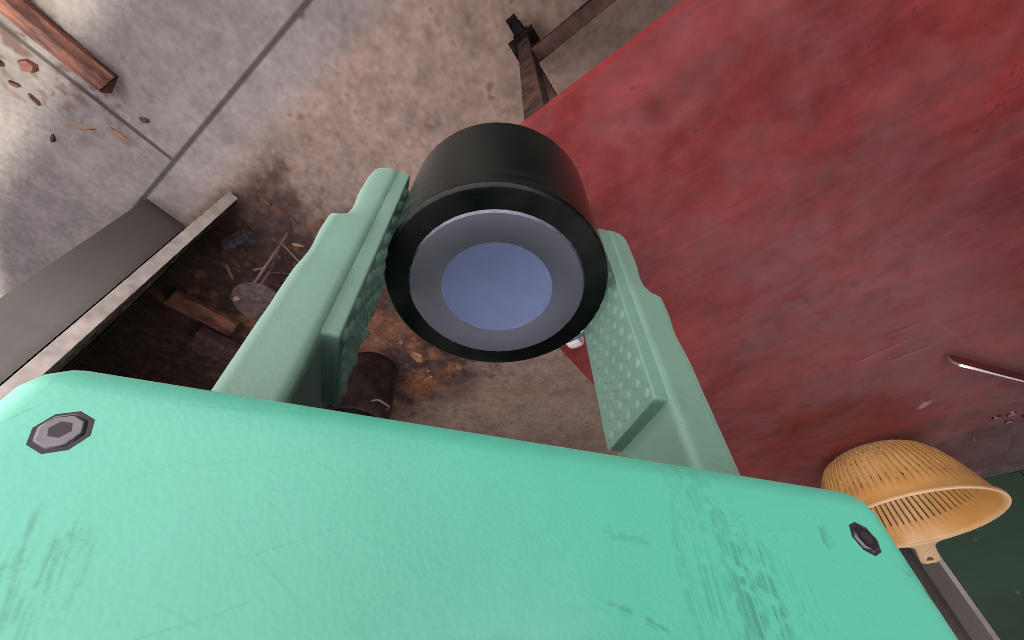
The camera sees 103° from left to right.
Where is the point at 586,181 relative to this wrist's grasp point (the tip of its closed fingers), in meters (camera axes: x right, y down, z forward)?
(0.069, -0.086, 0.214)

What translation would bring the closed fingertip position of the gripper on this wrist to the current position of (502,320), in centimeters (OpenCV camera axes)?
(0.1, 3.5, -2.0)

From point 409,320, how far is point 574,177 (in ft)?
0.21

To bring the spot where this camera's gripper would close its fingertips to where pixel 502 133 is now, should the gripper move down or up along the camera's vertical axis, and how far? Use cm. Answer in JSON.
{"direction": "up", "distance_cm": 2.0}

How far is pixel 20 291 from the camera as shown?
938 millimetres

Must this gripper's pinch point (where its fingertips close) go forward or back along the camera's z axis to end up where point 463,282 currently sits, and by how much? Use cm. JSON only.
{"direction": "back", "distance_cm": 3.0}

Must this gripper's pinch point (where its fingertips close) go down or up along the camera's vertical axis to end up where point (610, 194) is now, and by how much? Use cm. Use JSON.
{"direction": "up", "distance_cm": 7.7}

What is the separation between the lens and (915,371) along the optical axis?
20.75 inches

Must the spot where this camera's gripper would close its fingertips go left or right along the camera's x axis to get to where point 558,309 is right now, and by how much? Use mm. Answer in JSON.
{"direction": "right", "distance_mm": 18}

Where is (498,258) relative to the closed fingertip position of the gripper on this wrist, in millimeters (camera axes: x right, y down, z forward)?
(1, 19, -35)

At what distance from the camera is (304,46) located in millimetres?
1010

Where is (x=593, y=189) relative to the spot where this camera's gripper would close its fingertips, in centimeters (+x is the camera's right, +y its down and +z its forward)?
(7.6, -8.1, 21.9)

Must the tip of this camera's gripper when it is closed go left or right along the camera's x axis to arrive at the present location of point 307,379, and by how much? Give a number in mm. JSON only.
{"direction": "left", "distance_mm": 30}

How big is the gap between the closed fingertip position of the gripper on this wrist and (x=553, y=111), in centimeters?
22.1

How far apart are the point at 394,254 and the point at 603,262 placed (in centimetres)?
5.5

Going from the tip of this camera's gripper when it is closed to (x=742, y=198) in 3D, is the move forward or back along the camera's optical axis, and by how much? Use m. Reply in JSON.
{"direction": "forward", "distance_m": 0.225}

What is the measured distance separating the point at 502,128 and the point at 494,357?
71mm

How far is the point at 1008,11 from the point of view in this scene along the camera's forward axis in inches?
10.92

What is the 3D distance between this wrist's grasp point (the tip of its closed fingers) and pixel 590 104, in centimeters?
22.7

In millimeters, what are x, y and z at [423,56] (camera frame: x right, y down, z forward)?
(-222, -661, 1025)
